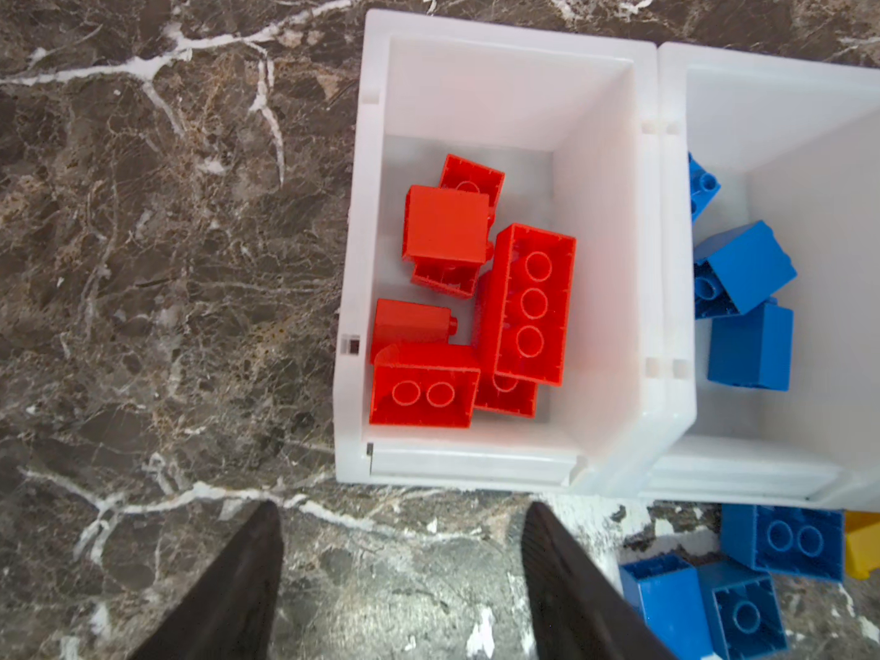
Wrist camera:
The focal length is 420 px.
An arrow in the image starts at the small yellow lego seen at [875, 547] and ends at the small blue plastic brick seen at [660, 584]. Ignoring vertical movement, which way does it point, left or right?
Left
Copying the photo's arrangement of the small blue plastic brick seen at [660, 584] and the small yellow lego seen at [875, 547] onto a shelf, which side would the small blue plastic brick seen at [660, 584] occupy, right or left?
Left
